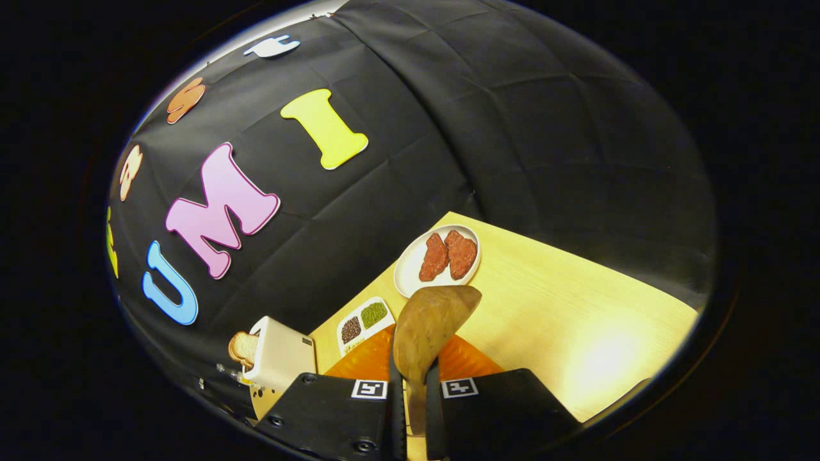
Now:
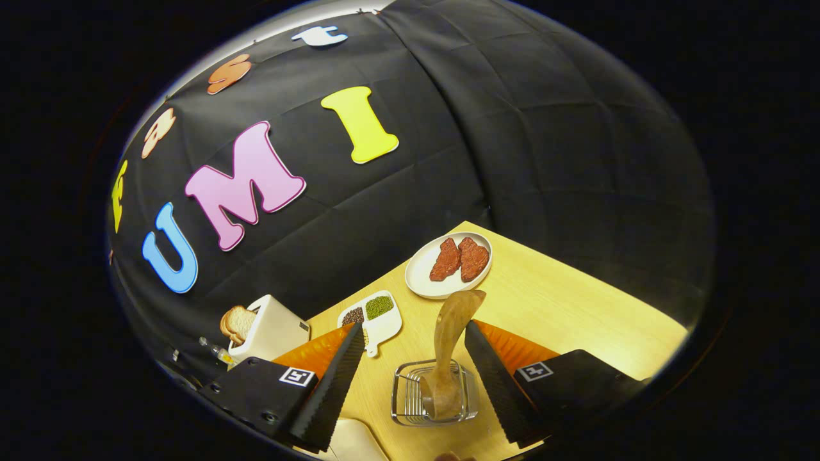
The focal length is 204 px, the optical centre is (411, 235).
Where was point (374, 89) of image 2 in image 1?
[334, 90]
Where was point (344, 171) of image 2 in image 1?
[316, 180]
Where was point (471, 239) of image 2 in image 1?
[457, 231]
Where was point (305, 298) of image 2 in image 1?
[303, 312]
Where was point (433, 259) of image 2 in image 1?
[420, 258]
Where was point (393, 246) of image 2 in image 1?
[381, 248]
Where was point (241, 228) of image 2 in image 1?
[226, 255]
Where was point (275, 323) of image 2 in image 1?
[277, 343]
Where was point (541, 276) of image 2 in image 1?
[534, 266]
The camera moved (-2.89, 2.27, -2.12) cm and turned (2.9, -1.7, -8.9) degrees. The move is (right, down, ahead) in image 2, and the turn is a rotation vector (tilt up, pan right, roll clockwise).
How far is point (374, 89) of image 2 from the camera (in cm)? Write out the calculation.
Match in image 1: (334, 90)
Lens distortion: too large to triangulate
Depth ≈ 53.6 cm
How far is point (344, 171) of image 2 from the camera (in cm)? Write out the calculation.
Match in image 1: (316, 180)
Lens distortion: too large to triangulate
Depth ≈ 57.2 cm
